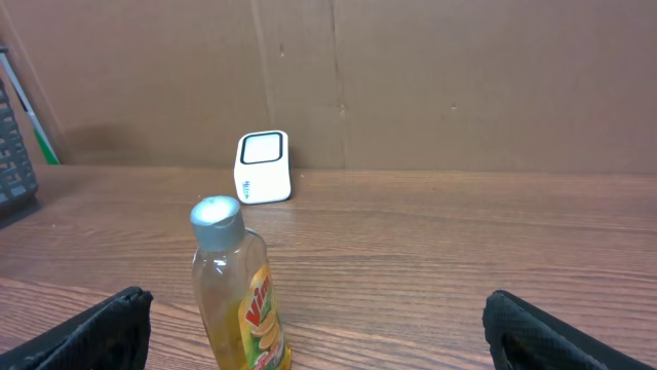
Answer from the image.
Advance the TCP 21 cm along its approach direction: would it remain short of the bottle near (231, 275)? Nope.
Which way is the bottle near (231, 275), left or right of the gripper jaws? Easy: left.
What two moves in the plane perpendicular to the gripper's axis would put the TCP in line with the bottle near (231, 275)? Shift 6.0 cm left and 7.0 cm down.
